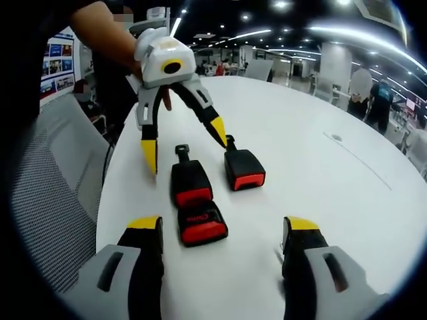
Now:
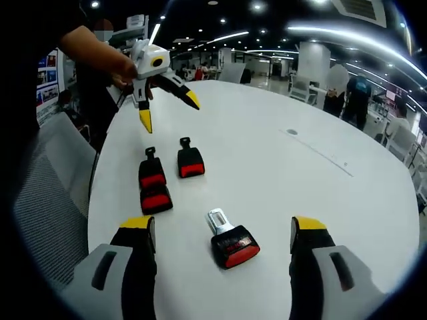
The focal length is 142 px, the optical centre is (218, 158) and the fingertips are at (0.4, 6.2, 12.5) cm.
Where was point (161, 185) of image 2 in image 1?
[207, 203]
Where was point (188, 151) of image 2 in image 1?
[238, 154]
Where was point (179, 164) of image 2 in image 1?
[229, 172]
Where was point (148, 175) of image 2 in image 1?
[185, 187]
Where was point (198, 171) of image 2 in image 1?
[256, 183]
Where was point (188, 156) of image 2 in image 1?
[241, 162]
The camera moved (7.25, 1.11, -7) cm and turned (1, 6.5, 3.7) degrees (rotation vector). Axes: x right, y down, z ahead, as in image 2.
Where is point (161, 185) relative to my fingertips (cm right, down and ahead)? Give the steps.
Match in image 1: (207, 203)
Lens distortion: too large to triangulate
Estimated depth ≈ 23.4 cm
Right of the camera ≈ -10.1 cm
Down from the camera ≈ 4.7 cm
Offset = (right, down, depth) - fingertips = (-10.1, 4.7, 23.4) - (0.4, 6.2, 12.5) = (-10.5, -1.5, 10.9) cm
Is that point where the fingertips would close? no
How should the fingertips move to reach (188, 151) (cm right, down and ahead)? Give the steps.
Match in image 1: (238, 154)
Lens distortion: small
Corrected for the turn = (238, 154) rotated by (-1, -6.5, -3.7) degrees = (222, 156)
Shift in x = 222 - 188 = 34 px
Pixels from centre = 222 - 218 = 4 px
Depth = (focal length · move right - pixels from centre · move ahead) / shift = (142 · 7.25 - 4 · (-7)) / 34 = (1029.5 - (-28)) / 34 = 1057.5 / 34 = 31.1 cm
Right of the camera = (x - centre x) · depth / focal length = (188 - 218) · 31.1 / 142 = -6.6 cm
Down from the camera = (y - centre y) · depth / focal length = (151 - 158) · 31.1 / 142 = -1.5 cm
Offset = (right, down, depth) - fingertips = (-6.6, -1.5, 31.1) - (0.4, 6.2, 12.5) = (-7.0, -7.7, 18.6) cm
Is that point where the fingertips would close? no
